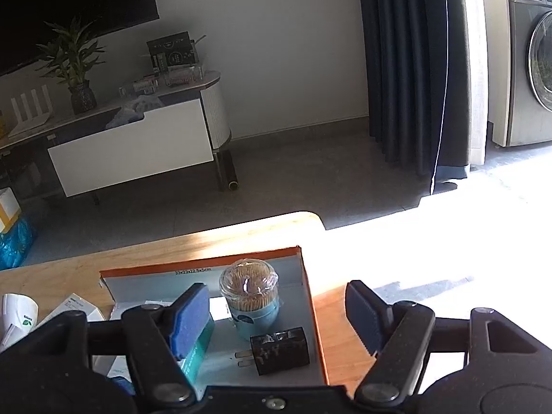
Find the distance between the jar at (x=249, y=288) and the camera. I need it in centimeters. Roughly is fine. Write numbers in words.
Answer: twenty-eight centimetres
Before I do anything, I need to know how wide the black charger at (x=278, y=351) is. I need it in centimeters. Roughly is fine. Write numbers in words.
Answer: four centimetres
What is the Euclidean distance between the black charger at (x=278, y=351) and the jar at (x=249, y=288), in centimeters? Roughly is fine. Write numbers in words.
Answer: six centimetres
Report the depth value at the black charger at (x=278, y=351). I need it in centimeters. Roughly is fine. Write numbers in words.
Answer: twenty-six centimetres
